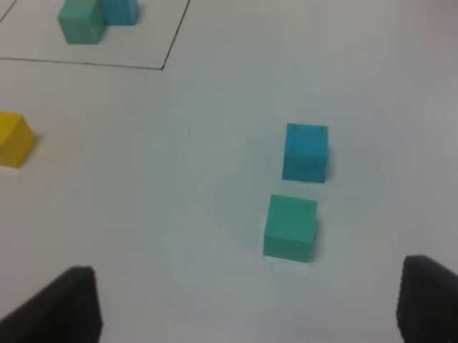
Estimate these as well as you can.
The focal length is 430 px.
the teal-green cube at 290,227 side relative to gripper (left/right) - Right.
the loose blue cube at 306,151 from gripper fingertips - 0.297 m.
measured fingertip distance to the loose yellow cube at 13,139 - 0.391 m.
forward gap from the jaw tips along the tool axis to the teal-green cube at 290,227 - 0.212 m.
